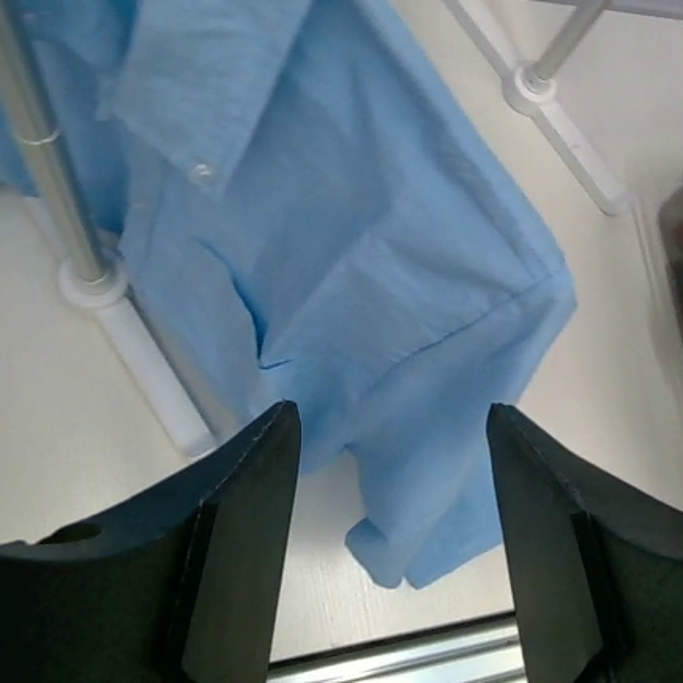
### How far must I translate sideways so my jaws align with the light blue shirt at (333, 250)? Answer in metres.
left by 0.03 m

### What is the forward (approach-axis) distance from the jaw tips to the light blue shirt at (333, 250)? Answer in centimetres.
12 cm

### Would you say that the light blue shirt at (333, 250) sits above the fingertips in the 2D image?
yes

